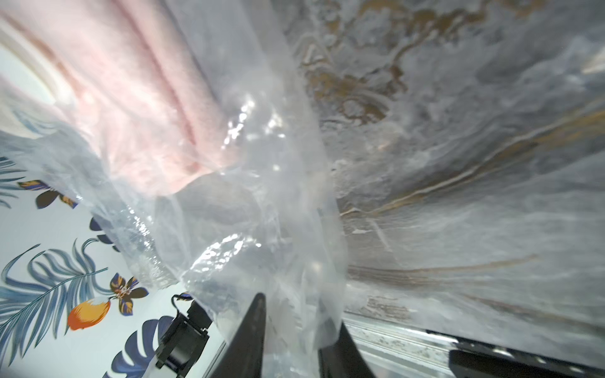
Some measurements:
Query: Can you tell how far the spot at pixel (x=522, y=312) is from the camera (cm)? No need to be exact. Answer in a sentence.
Result: The estimated depth of the spot at pixel (x=522, y=312) from the camera is 9 centimetres.
Query: how far the spot at pixel (x=522, y=312) from the spot at pixel (x=417, y=77)
I need it in cm. No need to be exact. Answer in a sentence.
Result: The spot at pixel (x=522, y=312) and the spot at pixel (x=417, y=77) sit about 11 centimetres from each other.
Query: In this picture, how far from the camera is the spot at pixel (x=145, y=342) (cm)? No need to be exact. Answer in a sentence.
Result: The z-distance from the camera to the spot at pixel (x=145, y=342) is 66 centimetres.
Query: How far off is the spot at pixel (x=417, y=77) from whoever took this picture (cm)? No need to be exact. Answer in a sentence.
Result: The spot at pixel (x=417, y=77) is at a depth of 6 centimetres.
Query: Let me know the depth of the spot at pixel (x=481, y=123). I need it in cm. No need to be exact. Answer in a sentence.
Result: The spot at pixel (x=481, y=123) lies at roughly 6 centimetres from the camera.
Query: Taking the spot at pixel (x=467, y=111) as the reference, how far behind it is the spot at pixel (x=458, y=338) in depth (cm)? No need to be exact. Answer in a sentence.
Result: Measured from the camera, the spot at pixel (x=458, y=338) sits behind the spot at pixel (x=467, y=111) by 7 centimetres.
